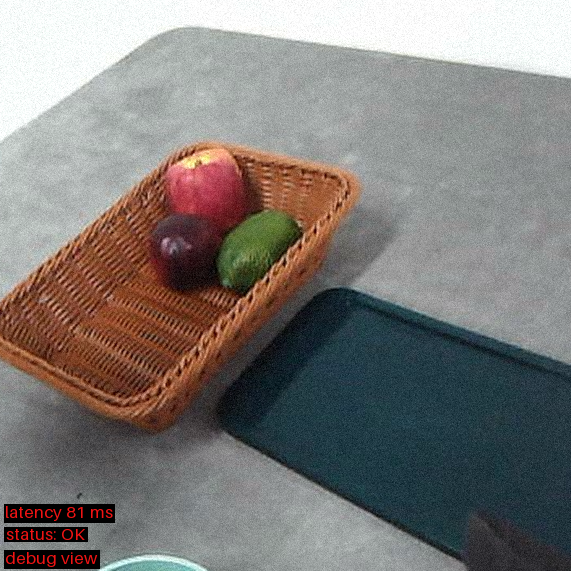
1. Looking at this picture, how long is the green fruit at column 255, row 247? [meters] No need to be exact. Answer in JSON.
{"estimate_m": 0.08}
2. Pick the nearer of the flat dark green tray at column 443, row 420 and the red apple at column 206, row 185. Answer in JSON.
{"estimate": "flat dark green tray"}
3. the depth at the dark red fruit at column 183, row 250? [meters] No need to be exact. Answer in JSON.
{"estimate_m": 0.58}
